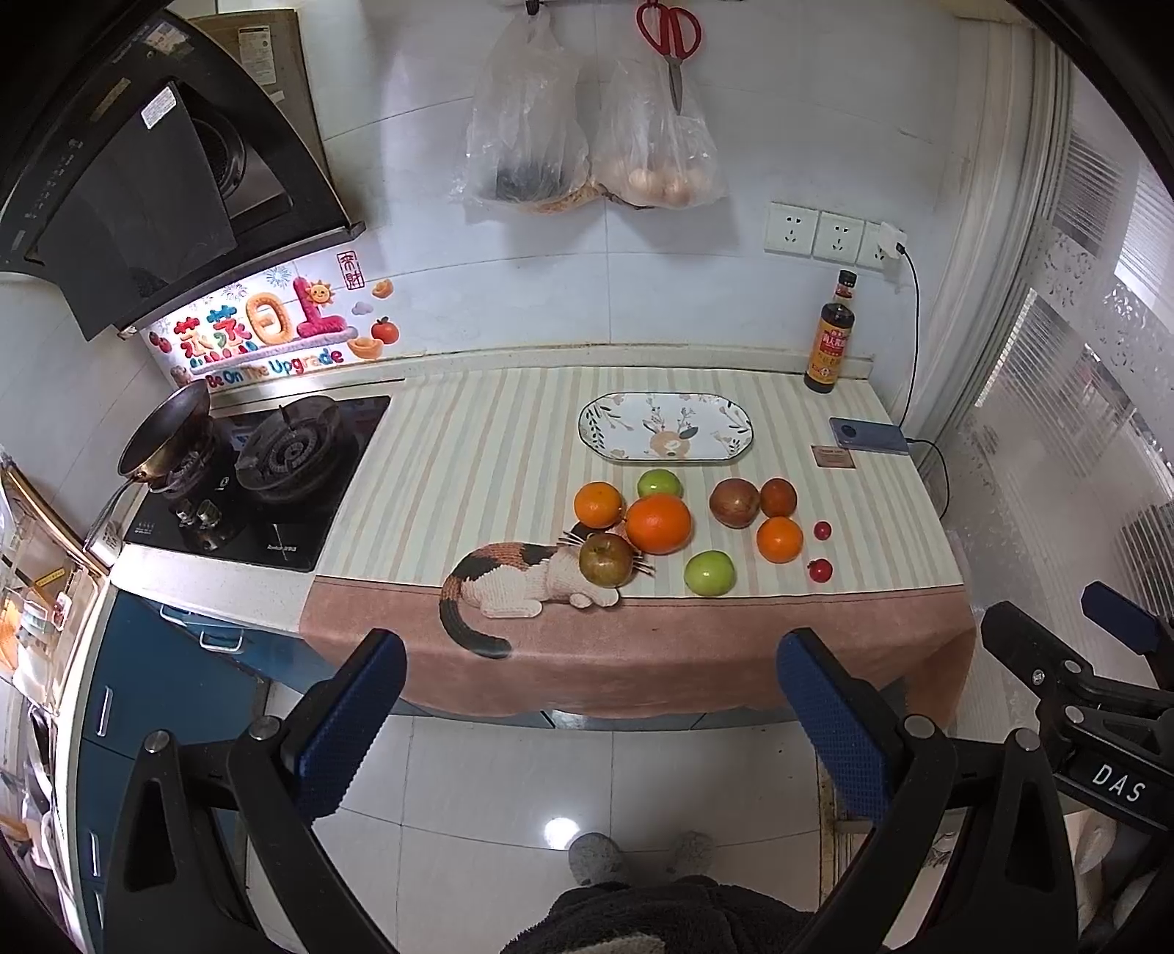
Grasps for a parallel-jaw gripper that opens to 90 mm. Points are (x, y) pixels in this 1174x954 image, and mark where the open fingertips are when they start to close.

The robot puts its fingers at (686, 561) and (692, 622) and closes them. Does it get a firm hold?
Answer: No

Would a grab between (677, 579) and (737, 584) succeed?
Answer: Yes

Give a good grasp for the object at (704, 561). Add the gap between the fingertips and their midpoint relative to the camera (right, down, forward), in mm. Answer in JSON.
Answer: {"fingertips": [[677, 576], [737, 583]], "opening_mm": 76, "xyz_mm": [144, 100, 535]}

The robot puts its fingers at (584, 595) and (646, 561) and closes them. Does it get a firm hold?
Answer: No

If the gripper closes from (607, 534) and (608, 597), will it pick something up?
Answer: Yes

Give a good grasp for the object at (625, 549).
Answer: [[572, 566], [641, 563]]

